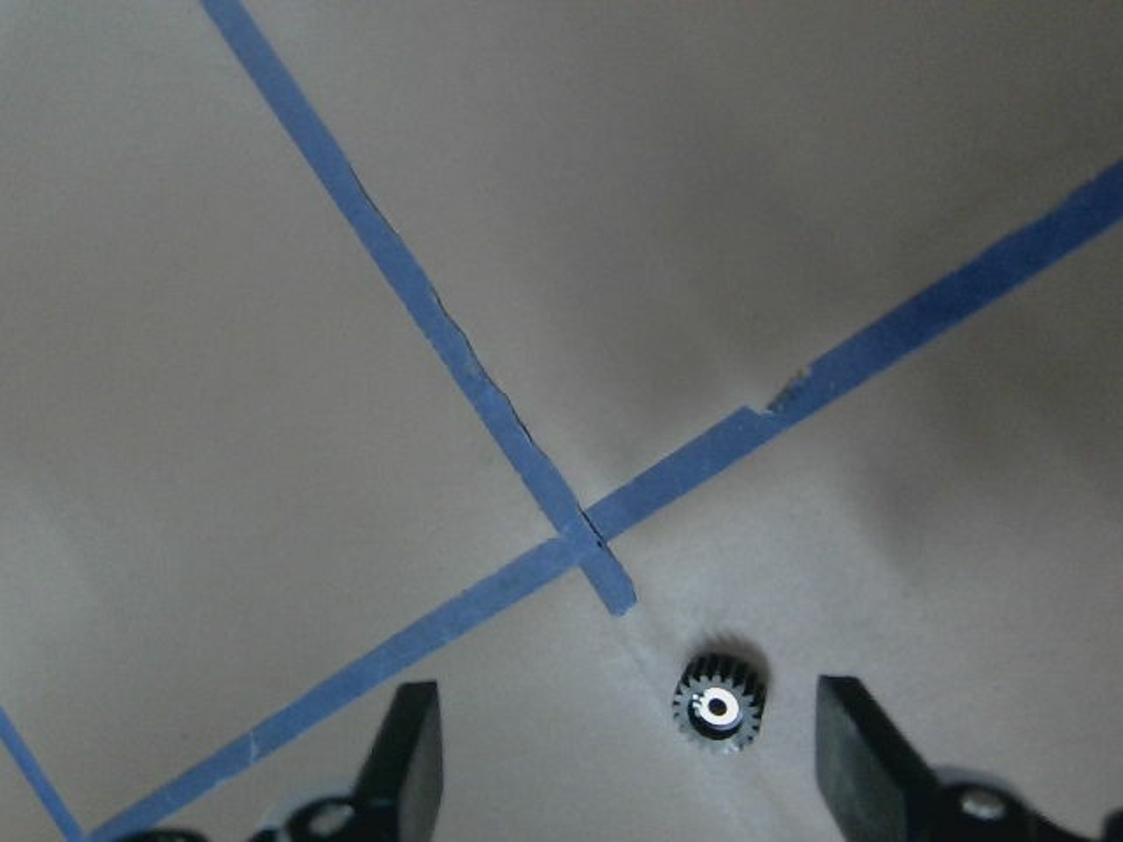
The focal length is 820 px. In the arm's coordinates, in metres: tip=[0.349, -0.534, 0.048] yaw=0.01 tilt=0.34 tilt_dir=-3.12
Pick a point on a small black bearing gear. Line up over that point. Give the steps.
Small black bearing gear: pixel (720, 693)
Going straight down, the gripper lands at: (678, 624)
Offset right in the image ≈ 0.011 m
Offset up in the image ≈ -0.015 m
Image right, in the arm's axes = (cos(yaw), sin(yaw)) = (cos(0.01), sin(0.01)) = (1.000, 0.010)
Image up, in the arm's axes = (-sin(yaw), cos(yaw)) = (-0.010, 1.000)
Move = offset right × image right + offset up × image up = 0.011 × (1.000, 0.010) + (-0.015) × (-0.010, 1.000) = (0.011, -0.015) m
New position = tip + move = (0.349, -0.534) + (0.011, -0.015) = (0.360, -0.549) m
Length of the move = √(0.011² + (-0.015)²) = 0.019 m
Lined up to begin with (within 0.02 m)? 0.019 < 0.02, so yes
